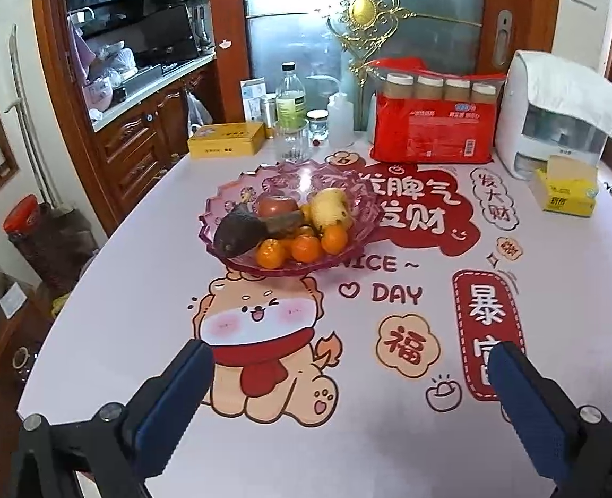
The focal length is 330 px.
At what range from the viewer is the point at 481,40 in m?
0.592

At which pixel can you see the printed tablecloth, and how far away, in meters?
[350, 448], 0.293 meters

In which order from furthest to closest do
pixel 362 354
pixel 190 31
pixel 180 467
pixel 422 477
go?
1. pixel 190 31
2. pixel 362 354
3. pixel 180 467
4. pixel 422 477

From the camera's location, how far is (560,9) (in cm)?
43.7

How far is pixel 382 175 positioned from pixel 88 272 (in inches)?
24.53

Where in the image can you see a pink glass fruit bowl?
(238,209)

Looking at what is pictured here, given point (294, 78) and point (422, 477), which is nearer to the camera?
point (422, 477)

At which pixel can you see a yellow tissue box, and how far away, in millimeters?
(565, 193), 501 millimeters

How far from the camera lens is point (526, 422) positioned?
0.224 feet

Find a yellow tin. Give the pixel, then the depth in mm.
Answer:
(227, 140), 745 mm

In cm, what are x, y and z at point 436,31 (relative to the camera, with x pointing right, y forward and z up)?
(30.0, 62.0, 53.6)

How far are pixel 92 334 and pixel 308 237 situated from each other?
0.376 meters

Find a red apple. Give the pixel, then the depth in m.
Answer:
(278, 207), 0.508 m

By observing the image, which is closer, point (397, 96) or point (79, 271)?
point (397, 96)

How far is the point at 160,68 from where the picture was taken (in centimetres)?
157.6

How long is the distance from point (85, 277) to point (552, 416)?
25.96 inches

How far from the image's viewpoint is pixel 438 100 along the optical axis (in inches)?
22.86

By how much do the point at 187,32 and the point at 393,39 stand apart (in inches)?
72.26

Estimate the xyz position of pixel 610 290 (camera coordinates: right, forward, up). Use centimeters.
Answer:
(52.0, 37.7, -7.3)

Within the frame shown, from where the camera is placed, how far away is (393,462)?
276 mm

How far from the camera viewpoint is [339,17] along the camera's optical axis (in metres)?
0.655

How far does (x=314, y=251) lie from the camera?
0.452 metres

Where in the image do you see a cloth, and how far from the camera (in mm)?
[577, 86], 430 mm
